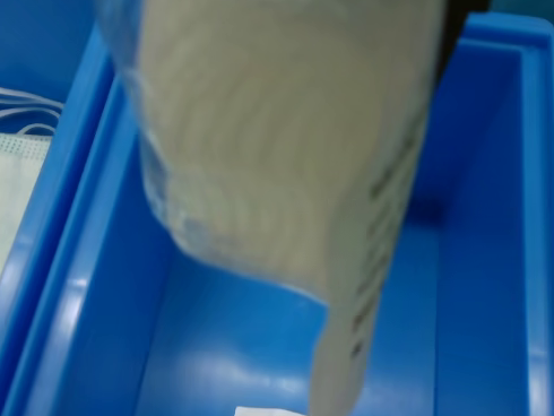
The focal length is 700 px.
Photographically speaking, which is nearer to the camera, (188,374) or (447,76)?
(447,76)

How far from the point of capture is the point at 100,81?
24.2 cm

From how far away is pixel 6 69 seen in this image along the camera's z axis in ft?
1.118

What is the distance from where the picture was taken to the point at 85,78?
0.801ft

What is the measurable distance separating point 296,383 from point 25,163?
0.173m

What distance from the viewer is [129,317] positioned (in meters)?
0.269

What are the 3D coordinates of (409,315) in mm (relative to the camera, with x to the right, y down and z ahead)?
(65, 53, 340)

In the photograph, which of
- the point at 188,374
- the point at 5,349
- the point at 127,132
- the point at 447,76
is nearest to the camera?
the point at 5,349

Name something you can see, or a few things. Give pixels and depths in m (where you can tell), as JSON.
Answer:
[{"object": "cotton packet", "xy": [282, 143]}, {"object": "open bin", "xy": [498, 258], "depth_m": 0.256}]

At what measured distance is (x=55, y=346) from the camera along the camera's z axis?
20.1cm

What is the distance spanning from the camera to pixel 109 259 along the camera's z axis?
0.224 meters

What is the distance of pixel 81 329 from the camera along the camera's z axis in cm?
20.8

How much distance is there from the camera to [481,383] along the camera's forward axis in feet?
0.836

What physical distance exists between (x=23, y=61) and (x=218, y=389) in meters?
0.177

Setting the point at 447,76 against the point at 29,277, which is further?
the point at 447,76

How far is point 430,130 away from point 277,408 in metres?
0.140

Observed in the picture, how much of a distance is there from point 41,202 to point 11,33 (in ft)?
0.434

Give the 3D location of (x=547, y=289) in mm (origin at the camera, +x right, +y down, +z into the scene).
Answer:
(85, 26, 219)
